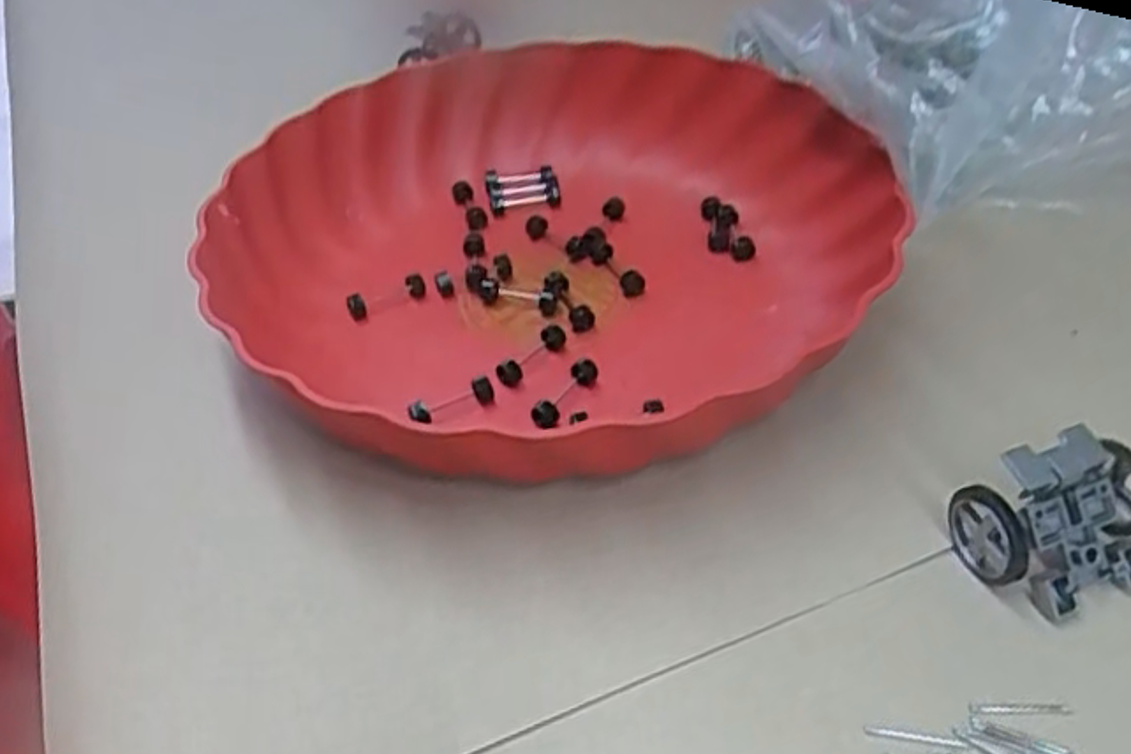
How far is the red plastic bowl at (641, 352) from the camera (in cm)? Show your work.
Edge pixels: (190, 261), (903, 261)
Real size ~ 27.4 cm
Size in the image = 903 - 190 = 713 px
Focal length ~ 1010 px
Depth = focal length * real size / size in the image = 1010 * 27.4 / 713 = 38.8 cm
